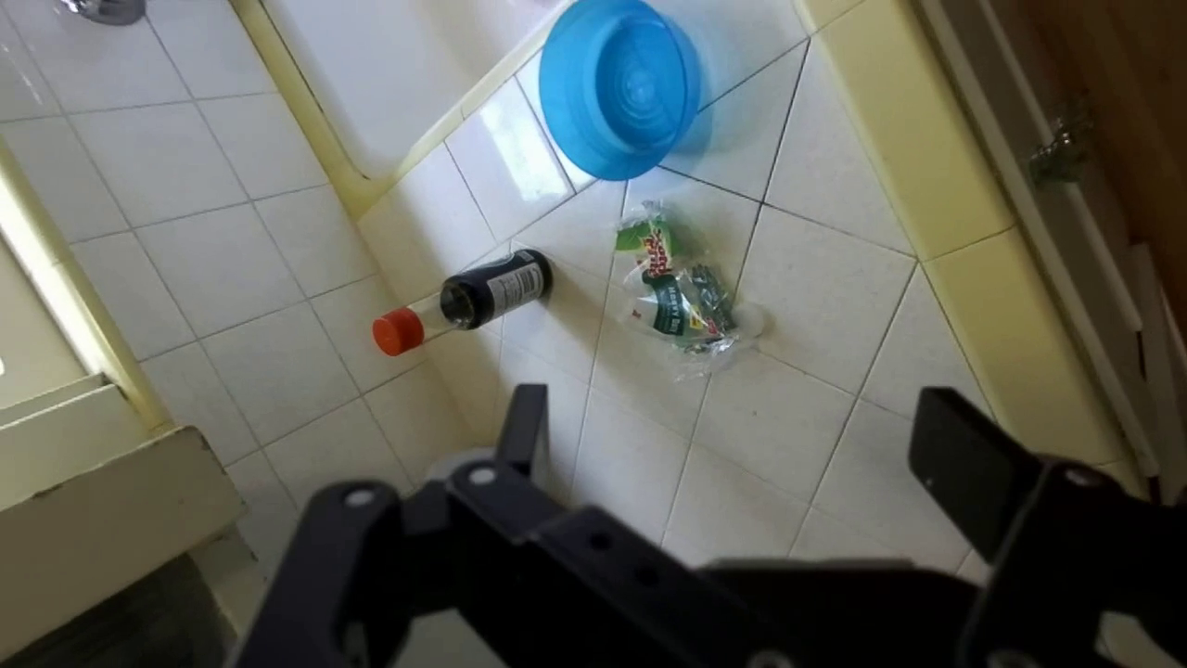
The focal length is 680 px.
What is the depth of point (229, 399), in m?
0.602
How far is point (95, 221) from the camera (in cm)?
56.9
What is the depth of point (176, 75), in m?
0.656
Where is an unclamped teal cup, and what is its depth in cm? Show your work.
Pixel: (619, 70)
Endpoints: (540, 90), (700, 90)
Size in the image = 700 - 540 = 160 px
Actual size: about 11.4 cm
Depth = focal length * actual size / size in the image = 680 * 11.4 / 160 = 48.5 cm
